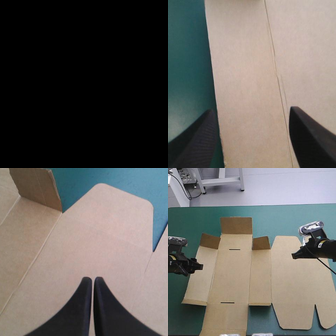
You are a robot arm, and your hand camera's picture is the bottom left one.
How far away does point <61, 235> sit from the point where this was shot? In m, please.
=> Maybe 0.323 m.
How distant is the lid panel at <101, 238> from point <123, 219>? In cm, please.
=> About 5.8 cm apart.
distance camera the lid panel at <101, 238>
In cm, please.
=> Somewhere near 31.9 cm.
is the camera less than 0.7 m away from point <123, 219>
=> Yes
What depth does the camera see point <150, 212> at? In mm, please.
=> Looks like 327 mm.
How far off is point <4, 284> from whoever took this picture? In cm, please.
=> Depth: 30.3 cm.
